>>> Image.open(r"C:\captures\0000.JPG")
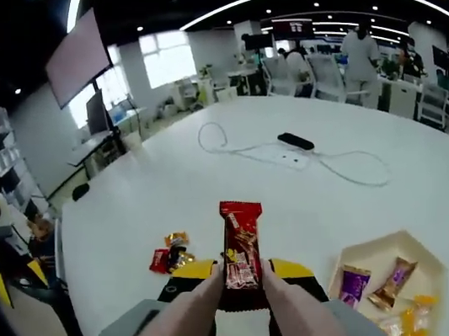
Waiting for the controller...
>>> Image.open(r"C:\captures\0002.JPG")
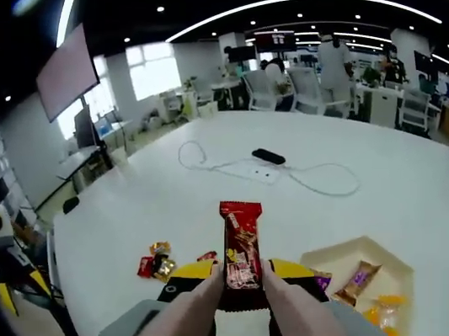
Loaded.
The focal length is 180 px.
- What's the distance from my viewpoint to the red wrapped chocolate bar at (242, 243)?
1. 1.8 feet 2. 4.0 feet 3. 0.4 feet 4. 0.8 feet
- 3.
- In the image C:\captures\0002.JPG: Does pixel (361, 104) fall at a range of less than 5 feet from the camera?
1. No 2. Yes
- 1.
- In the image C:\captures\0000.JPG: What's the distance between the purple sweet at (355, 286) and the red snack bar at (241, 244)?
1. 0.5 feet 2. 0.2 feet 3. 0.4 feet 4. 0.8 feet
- 1.
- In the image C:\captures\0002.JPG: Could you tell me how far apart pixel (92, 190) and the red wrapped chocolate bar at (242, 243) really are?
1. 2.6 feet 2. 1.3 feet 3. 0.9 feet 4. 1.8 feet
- 1.
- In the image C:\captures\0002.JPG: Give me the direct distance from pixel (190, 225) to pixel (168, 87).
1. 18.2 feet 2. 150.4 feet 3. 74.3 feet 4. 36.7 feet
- 1.
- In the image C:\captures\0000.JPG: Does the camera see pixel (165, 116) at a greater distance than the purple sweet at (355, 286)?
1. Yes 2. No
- 1.
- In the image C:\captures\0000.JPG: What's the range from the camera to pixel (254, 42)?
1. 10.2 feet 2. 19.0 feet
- 1.
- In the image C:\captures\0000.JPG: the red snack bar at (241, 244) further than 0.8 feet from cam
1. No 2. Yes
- 1.
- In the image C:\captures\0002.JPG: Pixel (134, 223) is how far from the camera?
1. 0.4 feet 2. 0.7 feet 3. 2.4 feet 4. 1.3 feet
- 4.
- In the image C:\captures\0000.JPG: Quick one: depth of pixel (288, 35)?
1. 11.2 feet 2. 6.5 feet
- 2.
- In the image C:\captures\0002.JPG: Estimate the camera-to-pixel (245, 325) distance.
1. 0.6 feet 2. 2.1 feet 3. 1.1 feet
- 1.
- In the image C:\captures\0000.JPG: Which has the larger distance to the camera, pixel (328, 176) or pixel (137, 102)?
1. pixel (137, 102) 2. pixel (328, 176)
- 1.
